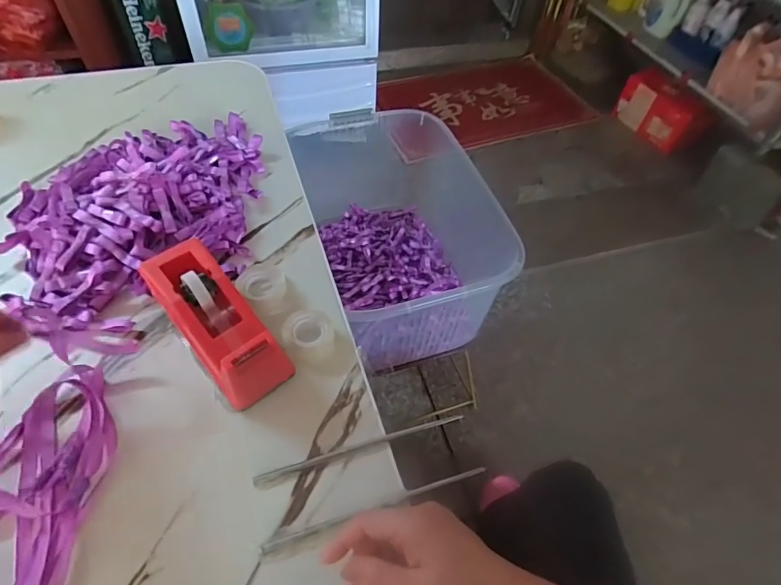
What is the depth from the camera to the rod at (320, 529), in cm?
35.3
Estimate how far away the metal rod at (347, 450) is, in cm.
37.7
